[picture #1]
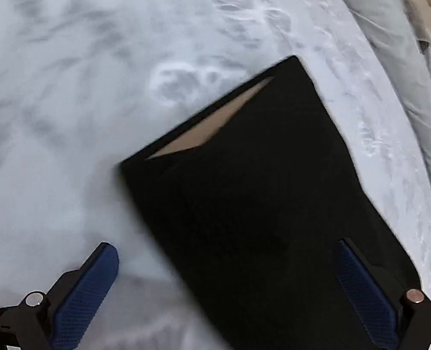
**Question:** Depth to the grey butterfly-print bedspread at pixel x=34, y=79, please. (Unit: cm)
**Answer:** 10.0 cm from the camera.

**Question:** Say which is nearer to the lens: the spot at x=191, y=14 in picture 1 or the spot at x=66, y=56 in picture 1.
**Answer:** The spot at x=66, y=56 in picture 1 is the nearer one.

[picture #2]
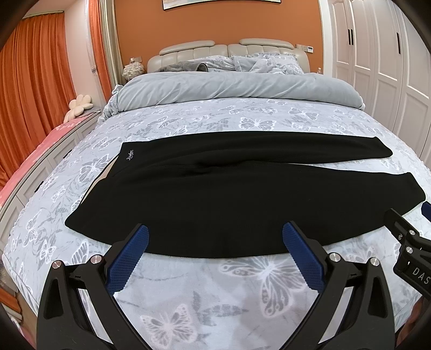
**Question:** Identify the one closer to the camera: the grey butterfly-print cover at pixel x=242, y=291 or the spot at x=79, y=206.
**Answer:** The grey butterfly-print cover at pixel x=242, y=291 is closest.

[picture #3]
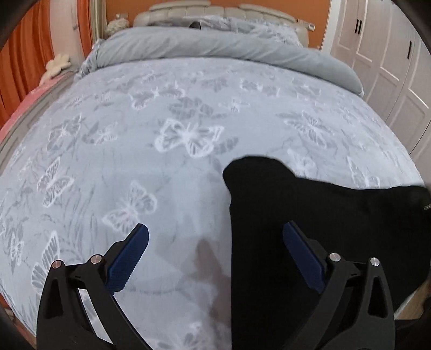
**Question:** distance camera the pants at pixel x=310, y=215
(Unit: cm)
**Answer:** Maybe 14.4 cm.

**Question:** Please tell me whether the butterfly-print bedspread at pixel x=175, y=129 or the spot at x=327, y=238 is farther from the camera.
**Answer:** The butterfly-print bedspread at pixel x=175, y=129, it's more distant.

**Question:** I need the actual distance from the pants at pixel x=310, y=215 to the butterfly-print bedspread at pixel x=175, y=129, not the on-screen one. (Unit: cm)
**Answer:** roughly 24.8 cm

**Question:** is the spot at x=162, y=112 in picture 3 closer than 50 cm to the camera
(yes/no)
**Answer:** yes

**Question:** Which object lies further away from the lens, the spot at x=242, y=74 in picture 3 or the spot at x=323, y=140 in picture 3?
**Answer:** The spot at x=242, y=74 in picture 3 is the farther one.

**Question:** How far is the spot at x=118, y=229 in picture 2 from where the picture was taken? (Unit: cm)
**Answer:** Approximately 24.5 cm.

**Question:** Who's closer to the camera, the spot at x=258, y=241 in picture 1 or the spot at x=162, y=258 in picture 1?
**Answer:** The spot at x=162, y=258 in picture 1 is closer to the camera.

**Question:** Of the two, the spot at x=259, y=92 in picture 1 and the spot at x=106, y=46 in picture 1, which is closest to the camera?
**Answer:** That's the spot at x=106, y=46 in picture 1.

